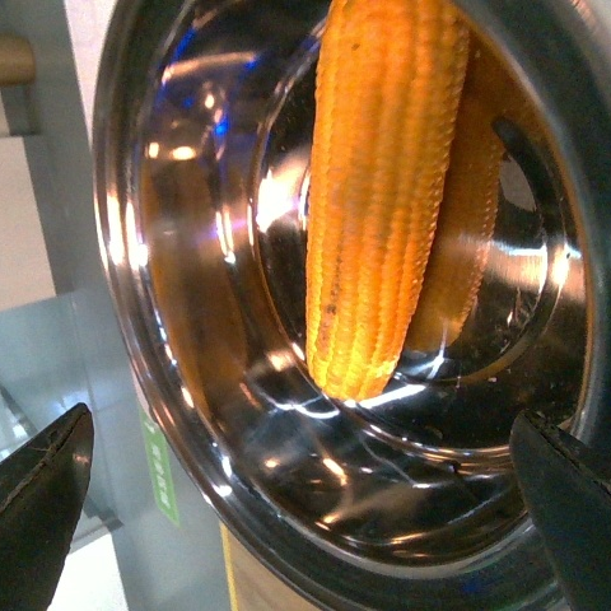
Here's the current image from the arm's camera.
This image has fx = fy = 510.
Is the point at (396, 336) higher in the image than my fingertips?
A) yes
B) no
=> A
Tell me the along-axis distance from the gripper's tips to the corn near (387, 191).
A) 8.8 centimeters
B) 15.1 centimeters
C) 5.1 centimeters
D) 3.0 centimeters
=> A
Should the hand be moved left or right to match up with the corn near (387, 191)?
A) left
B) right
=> B
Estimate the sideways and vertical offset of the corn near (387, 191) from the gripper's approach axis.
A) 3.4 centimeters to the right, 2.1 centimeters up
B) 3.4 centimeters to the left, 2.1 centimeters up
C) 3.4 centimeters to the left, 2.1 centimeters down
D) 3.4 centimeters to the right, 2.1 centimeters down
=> A
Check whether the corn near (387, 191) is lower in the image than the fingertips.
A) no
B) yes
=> A
